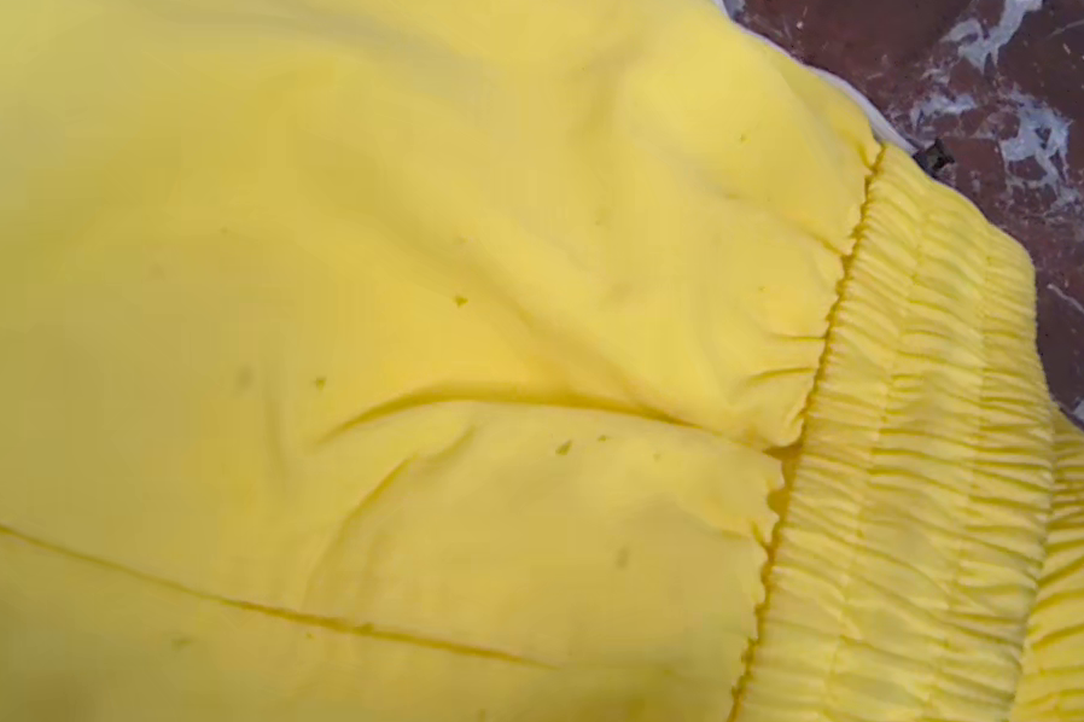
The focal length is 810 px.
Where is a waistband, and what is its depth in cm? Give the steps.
Location: (890, 519)
Endpoints: (758, 638), (1014, 693)
Apparent span = sqrt((1014 - 758)^2 + (693 - 638)^2) = 262 px
True span ≈ 4.6 cm
Depth = focal length * true span / apparent span = 810 * 4.6 / 262 = 14.2 cm
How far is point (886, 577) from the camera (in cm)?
14.7
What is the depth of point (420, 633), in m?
0.150
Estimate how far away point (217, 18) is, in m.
0.179
